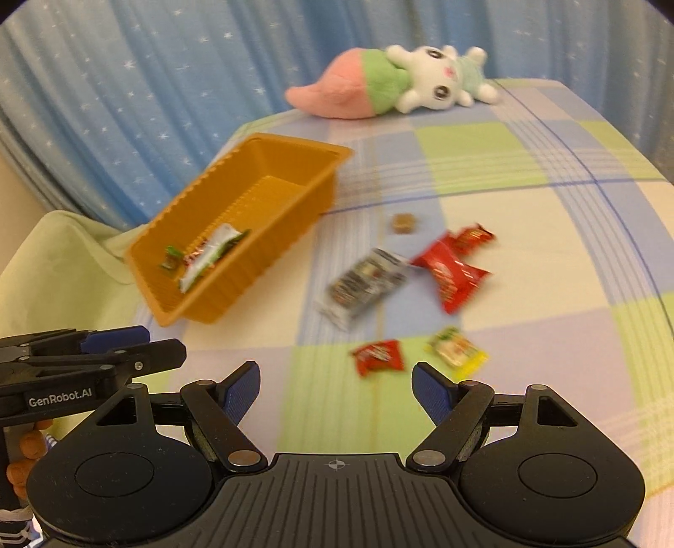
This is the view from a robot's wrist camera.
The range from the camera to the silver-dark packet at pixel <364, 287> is 10.6 inches.
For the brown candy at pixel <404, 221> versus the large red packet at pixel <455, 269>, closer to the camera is the large red packet.
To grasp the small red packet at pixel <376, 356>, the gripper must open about 0.9 inches.
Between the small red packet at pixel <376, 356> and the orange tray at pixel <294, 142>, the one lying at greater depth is the orange tray.
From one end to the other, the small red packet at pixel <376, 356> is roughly 1.5 inches.
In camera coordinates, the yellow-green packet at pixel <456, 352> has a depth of 8.7 inches.
